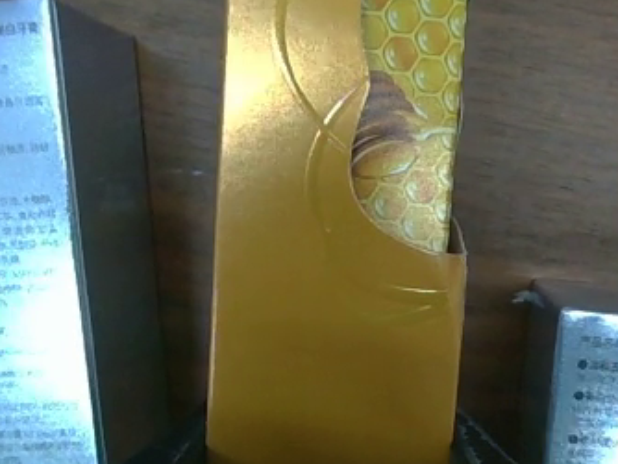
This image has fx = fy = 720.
Taking depth into account, pixel <463, 435> and pixel <530, 43> are 9 cm apart.
The segment joining pixel <370, 420> and pixel <169, 280> has a length of 8 cm.
Pixel <306, 135> appears at a camera distance of 11 cm.
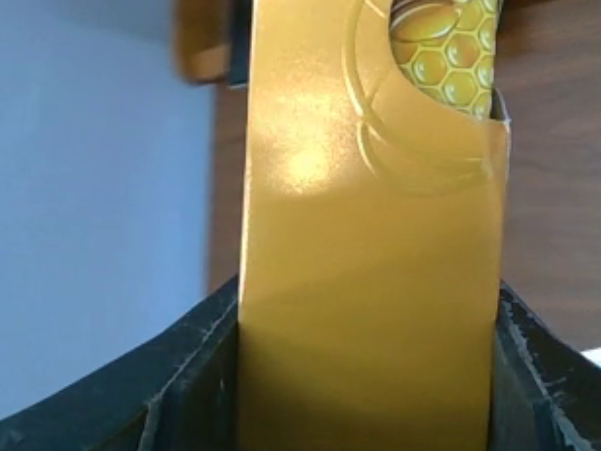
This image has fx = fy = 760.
Taking depth into account, pixel <139, 20> and pixel <482, 270> are 50 cm apart.
The segment joining pixel <289, 34> and pixel <416, 387> has a length of 6 cm.
Pixel <63, 174> appears at a camera distance of 53 cm.
